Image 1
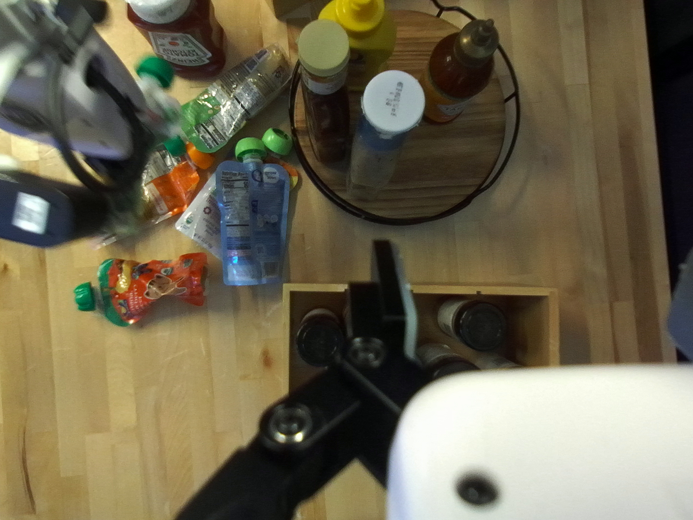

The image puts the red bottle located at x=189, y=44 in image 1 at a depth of 476mm.
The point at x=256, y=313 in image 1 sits 555mm from the camera.
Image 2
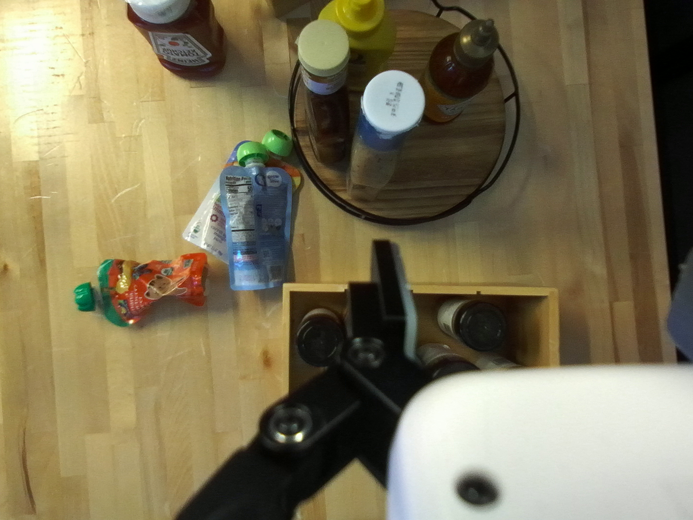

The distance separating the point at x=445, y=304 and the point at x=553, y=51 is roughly 319mm.
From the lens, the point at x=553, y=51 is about 575mm away.
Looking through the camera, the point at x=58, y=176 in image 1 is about 544mm away.
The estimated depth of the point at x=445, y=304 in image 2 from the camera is 515mm.
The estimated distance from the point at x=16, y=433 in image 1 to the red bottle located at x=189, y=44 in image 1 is 449mm.
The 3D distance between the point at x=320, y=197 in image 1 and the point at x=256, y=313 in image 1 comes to 147mm.
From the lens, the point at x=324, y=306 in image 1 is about 544mm away.
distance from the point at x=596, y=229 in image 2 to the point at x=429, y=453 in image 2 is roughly 570mm
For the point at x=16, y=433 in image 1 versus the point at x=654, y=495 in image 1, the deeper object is the point at x=16, y=433 in image 1.
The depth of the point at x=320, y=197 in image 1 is 559mm.
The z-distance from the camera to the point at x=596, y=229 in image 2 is 577mm.
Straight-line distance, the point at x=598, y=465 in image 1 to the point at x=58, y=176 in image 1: 600mm.
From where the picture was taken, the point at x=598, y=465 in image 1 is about 72mm away.
